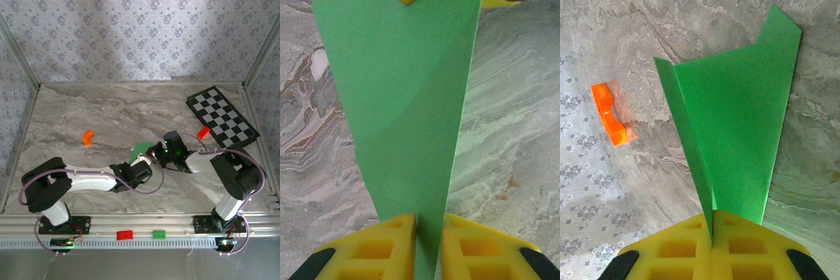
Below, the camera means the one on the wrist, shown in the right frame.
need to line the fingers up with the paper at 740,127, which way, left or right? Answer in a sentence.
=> I'd say right.
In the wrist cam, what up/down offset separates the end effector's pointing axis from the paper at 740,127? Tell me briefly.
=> Around 0.031 metres up, I think.
